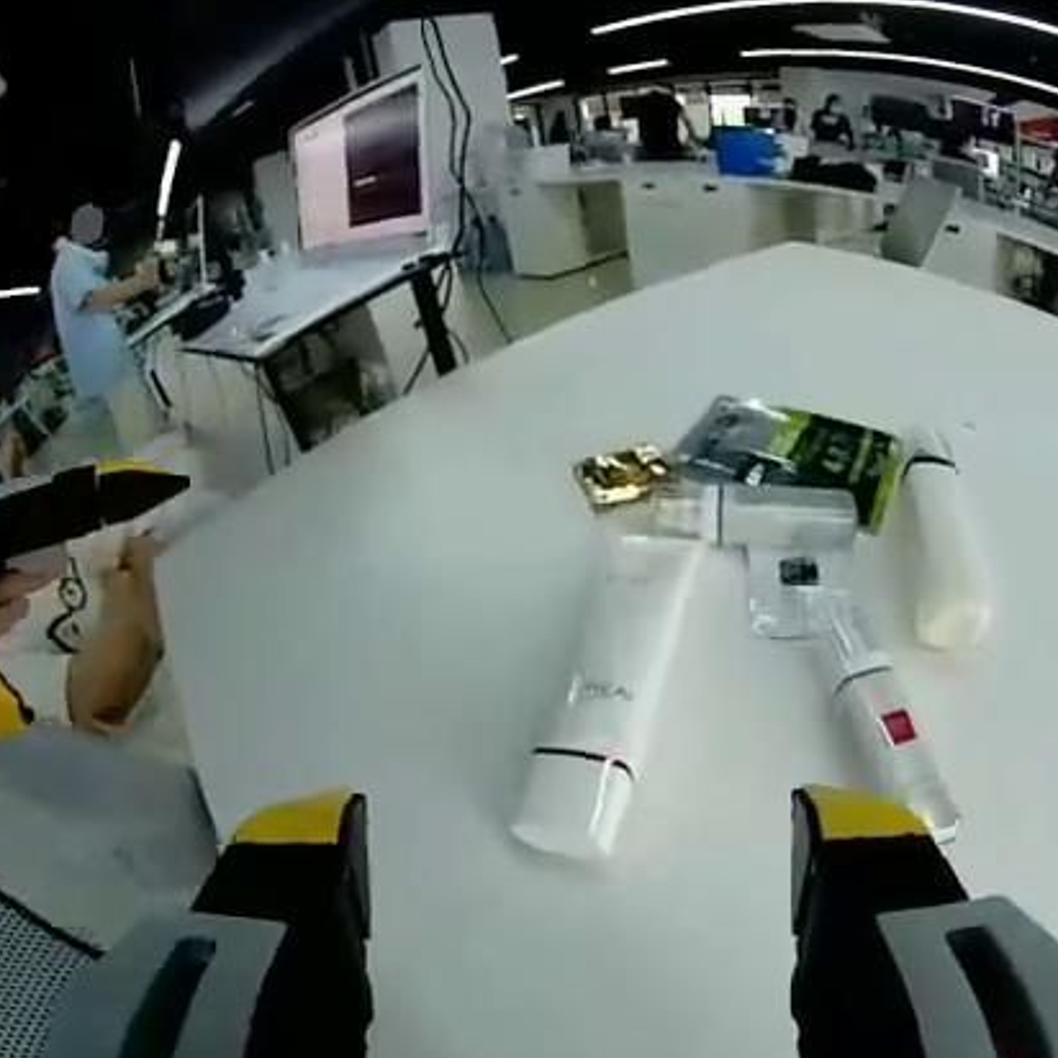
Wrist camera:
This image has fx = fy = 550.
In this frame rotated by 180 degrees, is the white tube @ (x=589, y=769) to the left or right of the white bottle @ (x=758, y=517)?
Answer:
right
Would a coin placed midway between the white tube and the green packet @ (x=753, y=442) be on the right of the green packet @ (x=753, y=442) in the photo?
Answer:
no
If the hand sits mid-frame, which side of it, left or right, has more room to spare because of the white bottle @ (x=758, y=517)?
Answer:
left
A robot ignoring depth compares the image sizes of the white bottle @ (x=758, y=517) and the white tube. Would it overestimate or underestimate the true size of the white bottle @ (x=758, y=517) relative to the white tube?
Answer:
underestimate
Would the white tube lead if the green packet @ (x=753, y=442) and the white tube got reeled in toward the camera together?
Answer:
yes
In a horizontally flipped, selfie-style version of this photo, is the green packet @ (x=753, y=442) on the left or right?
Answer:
left
